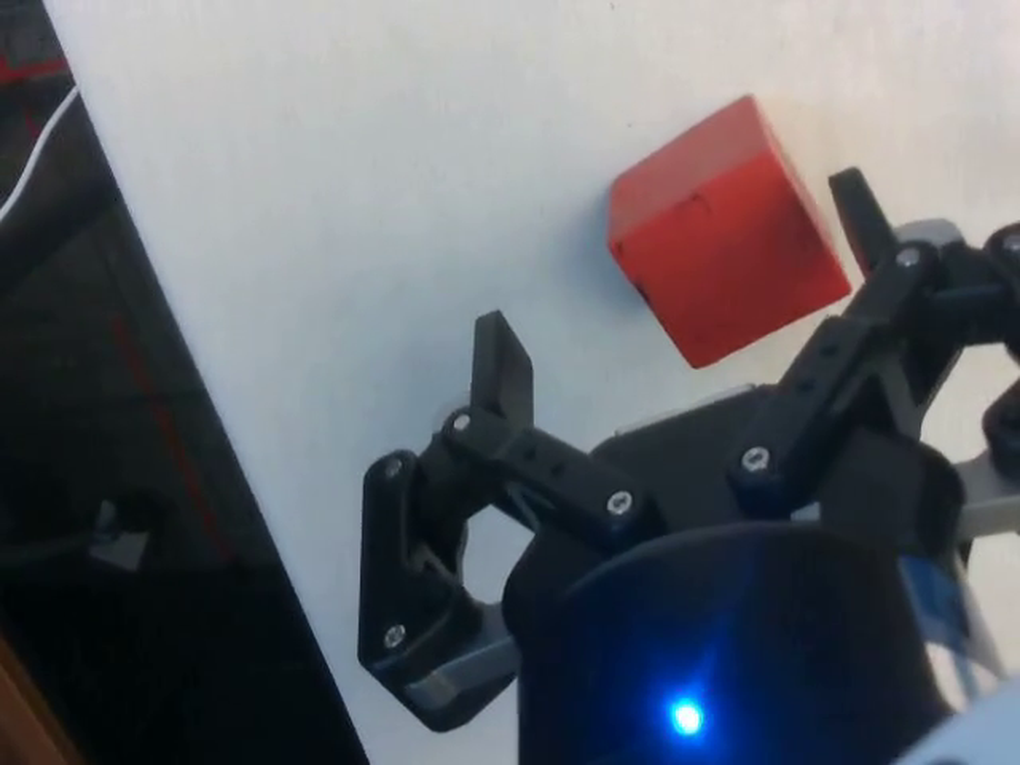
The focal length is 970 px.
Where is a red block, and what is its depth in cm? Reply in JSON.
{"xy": [727, 231], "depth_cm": 25.4}
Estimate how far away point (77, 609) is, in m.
1.58
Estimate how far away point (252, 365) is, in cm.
36.0
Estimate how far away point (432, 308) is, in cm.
33.7
